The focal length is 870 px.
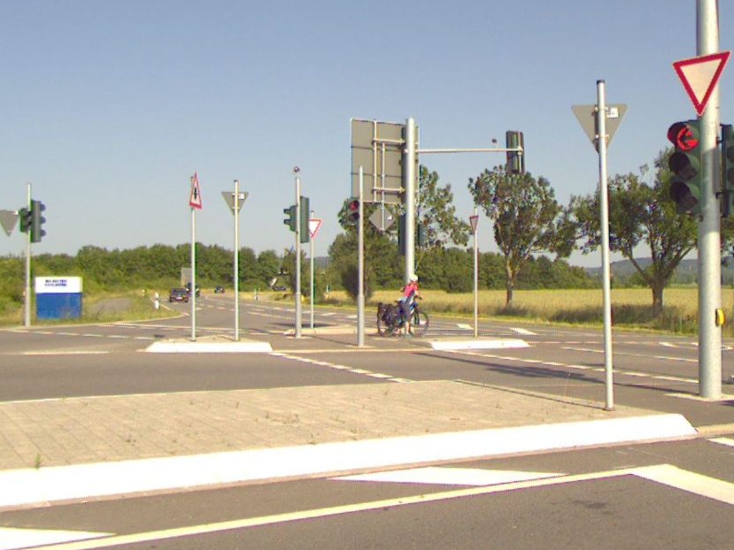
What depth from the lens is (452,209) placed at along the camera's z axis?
7387 cm

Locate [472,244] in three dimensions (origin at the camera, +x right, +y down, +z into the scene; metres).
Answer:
(2.74, -0.77, 22.60)

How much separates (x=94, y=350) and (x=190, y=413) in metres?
7.85

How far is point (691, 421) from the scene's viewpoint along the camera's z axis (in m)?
8.43

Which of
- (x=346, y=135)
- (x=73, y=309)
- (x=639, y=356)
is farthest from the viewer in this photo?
(x=73, y=309)

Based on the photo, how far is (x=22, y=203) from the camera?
2467 cm

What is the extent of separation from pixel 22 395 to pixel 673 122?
8216 mm

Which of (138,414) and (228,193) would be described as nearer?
(138,414)

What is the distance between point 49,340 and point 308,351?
5.02 m

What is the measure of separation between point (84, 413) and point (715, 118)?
8242 mm

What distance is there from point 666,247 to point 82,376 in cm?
3875

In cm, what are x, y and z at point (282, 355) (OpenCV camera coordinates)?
(-149, 136, 1545)

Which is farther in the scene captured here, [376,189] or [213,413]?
[376,189]

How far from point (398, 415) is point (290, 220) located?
14.9m

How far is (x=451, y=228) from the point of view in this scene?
73403mm

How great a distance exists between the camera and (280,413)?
7890 millimetres

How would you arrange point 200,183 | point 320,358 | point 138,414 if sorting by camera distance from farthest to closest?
1. point 200,183
2. point 320,358
3. point 138,414

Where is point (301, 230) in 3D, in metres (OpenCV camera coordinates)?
(-1.70, -1.13, 22.69)

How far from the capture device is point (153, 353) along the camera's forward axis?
14981mm

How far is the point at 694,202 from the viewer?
10887 mm

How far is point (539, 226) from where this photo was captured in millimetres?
54442

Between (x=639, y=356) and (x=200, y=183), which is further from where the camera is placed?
(x=200, y=183)

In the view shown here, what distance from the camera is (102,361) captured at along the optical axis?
45.3ft
